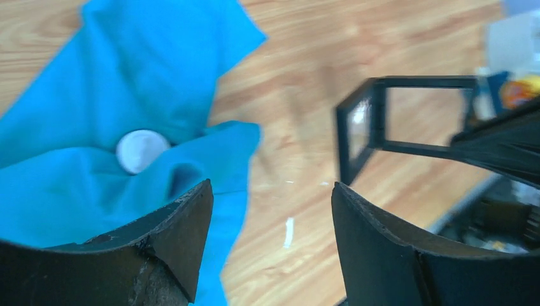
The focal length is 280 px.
[request] Where in the image do you see the small white round disc, and how far from the camera (in cm)?
[reply] (139, 149), 23 centimeters
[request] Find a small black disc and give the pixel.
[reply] can't see any small black disc
